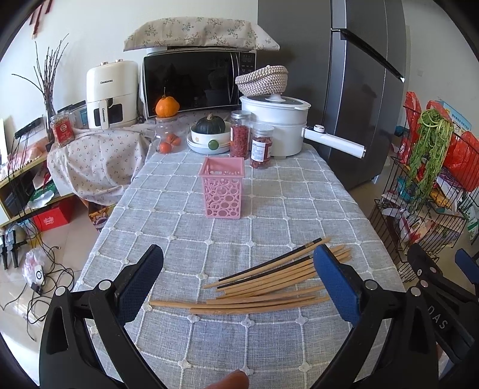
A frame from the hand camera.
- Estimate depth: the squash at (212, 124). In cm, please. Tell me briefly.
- Roughly 56.5 cm from the viewpoint.
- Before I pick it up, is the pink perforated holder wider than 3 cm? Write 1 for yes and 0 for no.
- 1
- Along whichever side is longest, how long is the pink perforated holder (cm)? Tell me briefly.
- Somewhere around 12.1 cm.
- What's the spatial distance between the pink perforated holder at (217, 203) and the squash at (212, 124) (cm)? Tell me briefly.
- Somewhere around 33.2 cm.
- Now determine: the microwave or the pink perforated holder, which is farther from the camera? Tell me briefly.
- The farther one is the microwave.
